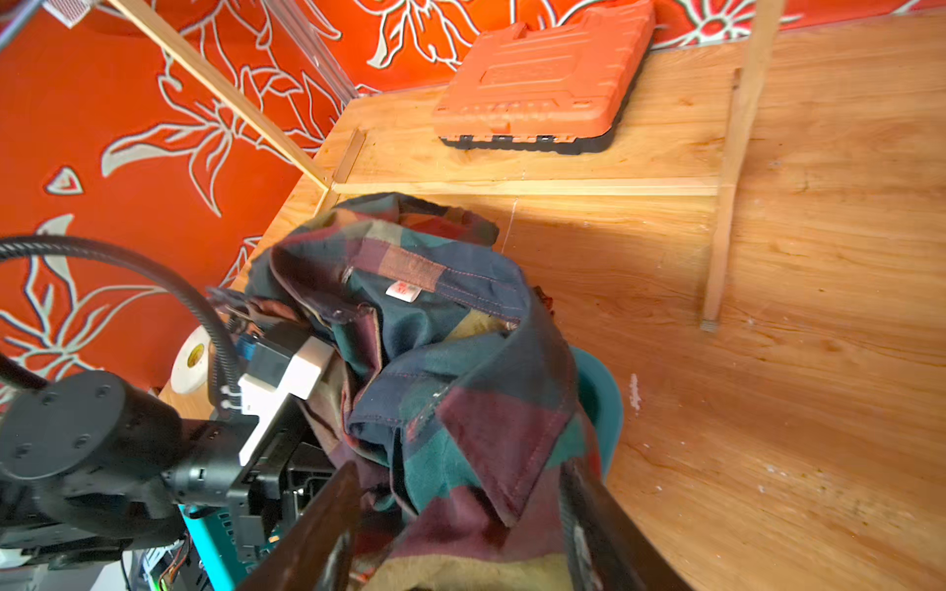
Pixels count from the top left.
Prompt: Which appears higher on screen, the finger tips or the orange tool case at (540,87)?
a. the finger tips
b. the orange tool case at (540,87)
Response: b.

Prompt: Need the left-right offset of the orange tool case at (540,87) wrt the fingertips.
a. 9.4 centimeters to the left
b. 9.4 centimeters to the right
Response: b.

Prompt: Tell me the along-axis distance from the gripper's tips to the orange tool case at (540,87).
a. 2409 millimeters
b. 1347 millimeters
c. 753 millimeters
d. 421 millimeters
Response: d.

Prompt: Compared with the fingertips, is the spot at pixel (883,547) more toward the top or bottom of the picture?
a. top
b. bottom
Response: b.

